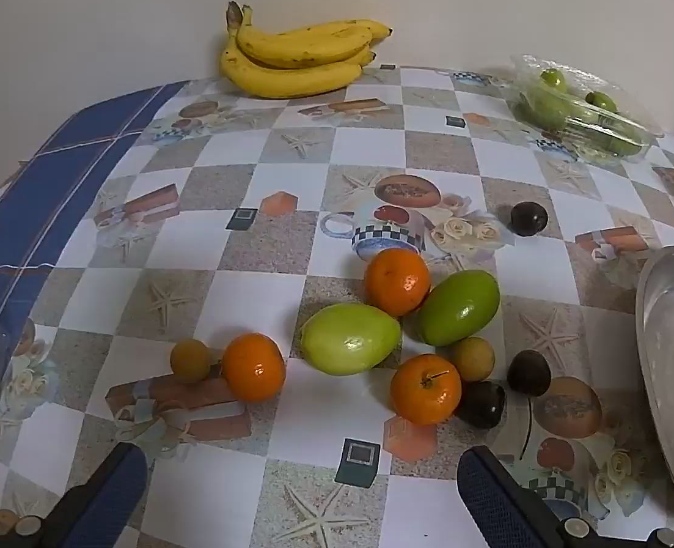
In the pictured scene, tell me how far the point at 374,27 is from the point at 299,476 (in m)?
0.492

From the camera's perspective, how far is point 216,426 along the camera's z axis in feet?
0.632

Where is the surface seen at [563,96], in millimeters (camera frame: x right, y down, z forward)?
(250, -205, 328)

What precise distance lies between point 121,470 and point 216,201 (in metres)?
0.264

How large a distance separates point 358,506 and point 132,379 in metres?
0.163

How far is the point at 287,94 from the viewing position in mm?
411

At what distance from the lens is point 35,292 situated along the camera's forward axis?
0.269 m

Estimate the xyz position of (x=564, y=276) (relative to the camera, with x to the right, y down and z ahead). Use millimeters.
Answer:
(171, -5, 245)

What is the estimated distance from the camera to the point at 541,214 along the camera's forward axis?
25.5cm

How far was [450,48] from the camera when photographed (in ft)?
1.444

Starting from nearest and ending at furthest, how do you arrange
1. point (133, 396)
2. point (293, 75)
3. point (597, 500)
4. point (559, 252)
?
point (597, 500) < point (133, 396) < point (559, 252) < point (293, 75)

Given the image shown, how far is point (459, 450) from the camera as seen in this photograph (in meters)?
0.178

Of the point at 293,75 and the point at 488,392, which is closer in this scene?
the point at 488,392

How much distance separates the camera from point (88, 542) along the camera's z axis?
0.053m

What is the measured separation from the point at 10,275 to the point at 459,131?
19.33 inches

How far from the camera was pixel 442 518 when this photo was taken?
156 millimetres

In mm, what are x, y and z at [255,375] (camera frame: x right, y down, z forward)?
(-42, 52, 184)

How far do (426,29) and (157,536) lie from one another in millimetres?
597

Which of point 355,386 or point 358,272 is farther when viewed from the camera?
point 358,272

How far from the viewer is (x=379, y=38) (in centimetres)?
42.8

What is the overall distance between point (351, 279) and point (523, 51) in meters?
0.447

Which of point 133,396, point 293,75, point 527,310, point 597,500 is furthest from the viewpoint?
point 293,75

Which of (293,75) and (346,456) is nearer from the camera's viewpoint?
(346,456)
